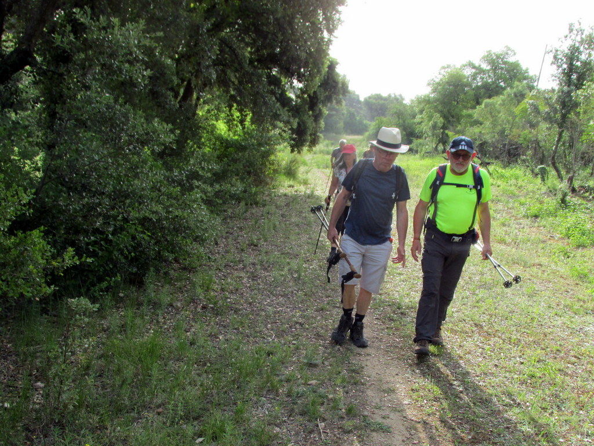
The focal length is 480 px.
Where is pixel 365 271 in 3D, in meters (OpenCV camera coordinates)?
(0.73, 0.52, 5.12)

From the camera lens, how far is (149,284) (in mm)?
6391

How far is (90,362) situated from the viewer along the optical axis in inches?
170

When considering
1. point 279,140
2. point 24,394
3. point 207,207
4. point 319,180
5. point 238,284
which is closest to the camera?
point 24,394

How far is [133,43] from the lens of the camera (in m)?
6.02

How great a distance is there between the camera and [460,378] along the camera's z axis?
4652 mm

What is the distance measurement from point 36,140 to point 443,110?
47175mm

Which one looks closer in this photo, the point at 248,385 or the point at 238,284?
the point at 248,385

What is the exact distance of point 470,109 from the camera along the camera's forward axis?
4606cm

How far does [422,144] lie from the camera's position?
47031 mm

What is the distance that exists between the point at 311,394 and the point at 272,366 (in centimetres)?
57

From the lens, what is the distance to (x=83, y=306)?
396cm

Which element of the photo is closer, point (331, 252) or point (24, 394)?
point (24, 394)

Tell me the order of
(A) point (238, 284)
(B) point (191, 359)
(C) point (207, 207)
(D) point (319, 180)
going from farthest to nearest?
(D) point (319, 180), (C) point (207, 207), (A) point (238, 284), (B) point (191, 359)

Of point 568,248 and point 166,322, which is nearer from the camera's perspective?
point 166,322

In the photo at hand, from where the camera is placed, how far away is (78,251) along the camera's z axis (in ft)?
18.9

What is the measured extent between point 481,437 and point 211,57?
31.2ft

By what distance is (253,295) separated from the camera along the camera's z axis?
675 cm

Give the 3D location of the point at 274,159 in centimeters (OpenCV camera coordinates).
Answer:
(-80, -221, 1689)

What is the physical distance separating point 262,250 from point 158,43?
4274 millimetres

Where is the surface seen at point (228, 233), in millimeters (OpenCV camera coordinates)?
(-1480, 233, 10461)

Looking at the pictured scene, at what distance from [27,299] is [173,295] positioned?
5.60ft

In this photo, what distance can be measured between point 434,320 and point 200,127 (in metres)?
8.52
